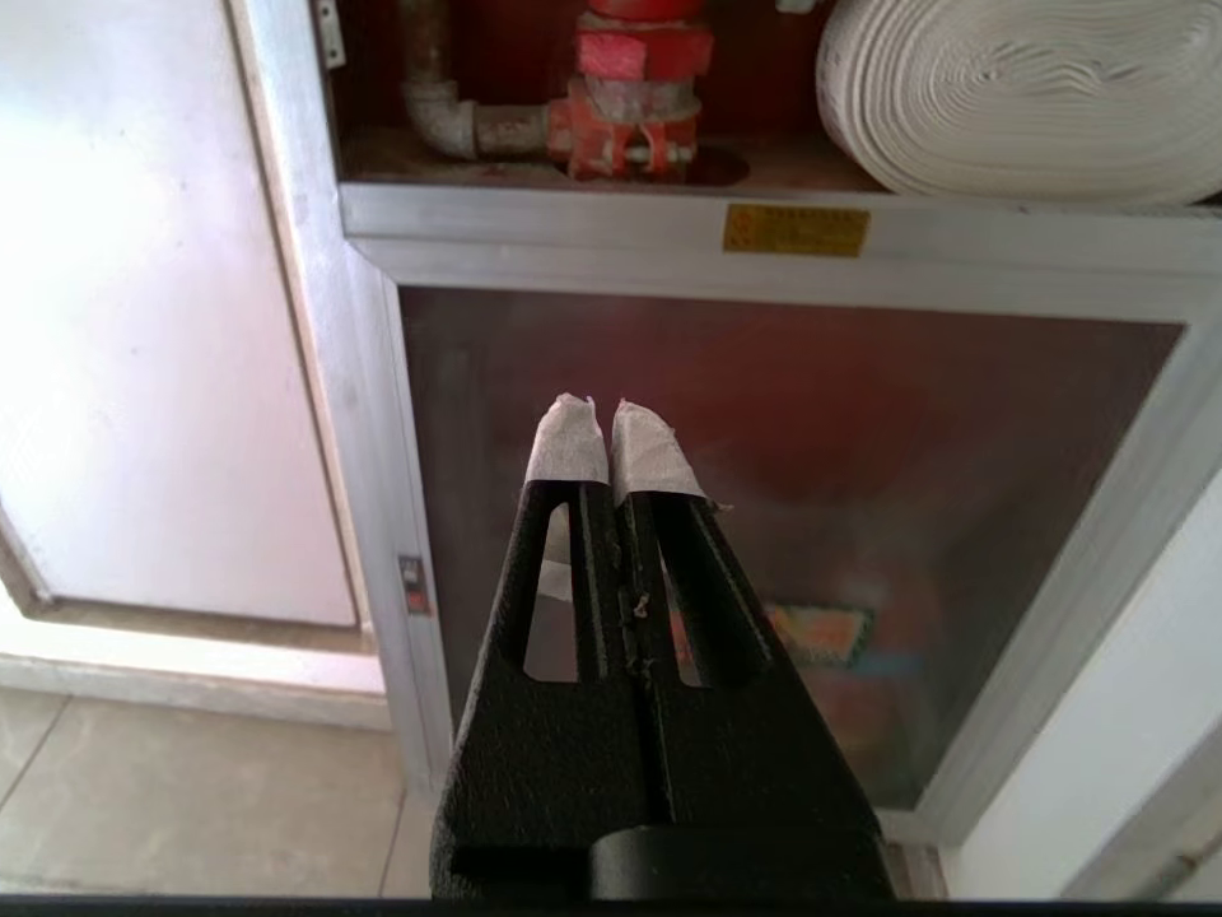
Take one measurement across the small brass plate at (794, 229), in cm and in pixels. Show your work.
Physical size ≈ 9.5 cm
Edges: (724, 226), (867, 234)
Size in the image = sqrt((867 - 724)^2 + (234 - 226)^2) = 143 px
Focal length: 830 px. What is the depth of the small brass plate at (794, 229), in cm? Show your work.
Distance = focal length * physical size / size in the image = 830 * 9.5 / 143 = 55.1 cm
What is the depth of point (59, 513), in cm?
117.1
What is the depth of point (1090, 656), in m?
0.758
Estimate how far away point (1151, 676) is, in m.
0.677
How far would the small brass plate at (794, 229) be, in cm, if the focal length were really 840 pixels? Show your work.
Distance = focal length * physical size / size in the image = 840 * 9.5 / 143 = 55.8 cm
